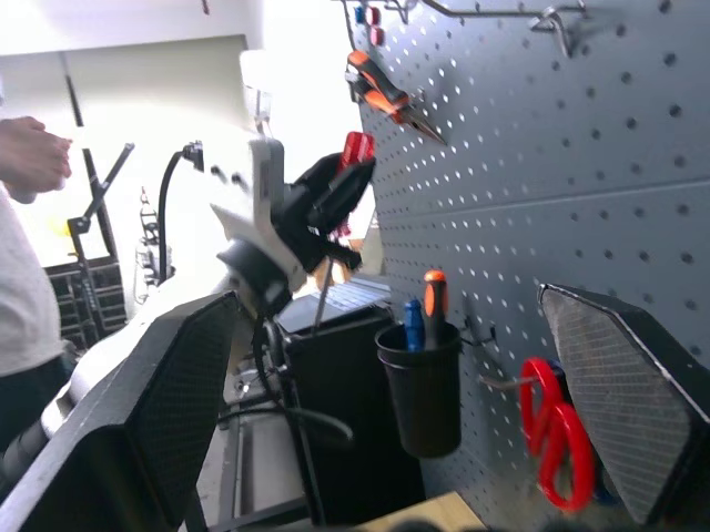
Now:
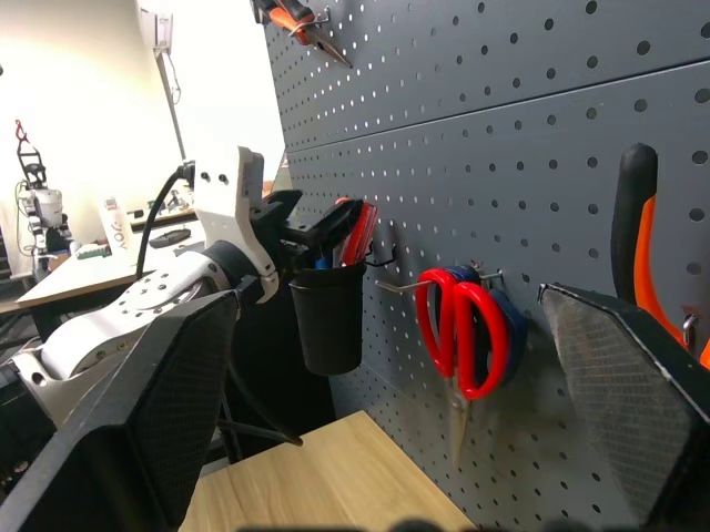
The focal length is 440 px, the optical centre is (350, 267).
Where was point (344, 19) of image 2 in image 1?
[439, 100]
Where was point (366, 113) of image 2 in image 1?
[462, 188]
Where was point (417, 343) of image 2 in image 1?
[520, 430]
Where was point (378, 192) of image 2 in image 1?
[475, 267]
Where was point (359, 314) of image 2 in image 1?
[455, 394]
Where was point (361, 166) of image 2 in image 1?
[456, 240]
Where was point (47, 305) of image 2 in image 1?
hidden
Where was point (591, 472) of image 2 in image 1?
out of view
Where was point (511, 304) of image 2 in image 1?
hidden
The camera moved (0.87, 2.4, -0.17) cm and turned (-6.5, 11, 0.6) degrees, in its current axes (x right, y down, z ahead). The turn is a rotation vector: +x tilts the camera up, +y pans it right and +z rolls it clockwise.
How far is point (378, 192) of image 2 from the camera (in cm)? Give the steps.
In image 1: (475, 267)
Lens distortion: small
Without the rotation = (475, 267) rotated by (6.5, -11, -0.6) degrees = (388, 217)
Shift in y = 217 - 192 = 25 px
Pixels from centre = 217 - 267 = -50 px
Depth = (focal length * move down - pixels from centre * move ahead) / shift = (440 * 2.4 - (-50) * (-0.17)) / 25 = (1056 - 8.5) / 25 = 1047.5 / 25 = 41.9 cm
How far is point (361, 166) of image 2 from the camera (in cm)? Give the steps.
In image 1: (456, 240)
Lens distortion: small
Without the rotation = (456, 240) rotated by (6.5, -11, -0.6) degrees = (370, 190)
Shift in y = 190 - 166 = 24 px
Pixels from centre = 190 - 267 = -77 px
Depth = (focal length * move down - pixels from centre * move ahead) / shift = (440 * 2.4 - (-77) * (-0.17)) / 24 = (1056 - 13.09) / 24 = 1042.91 / 24 = 43.5 cm
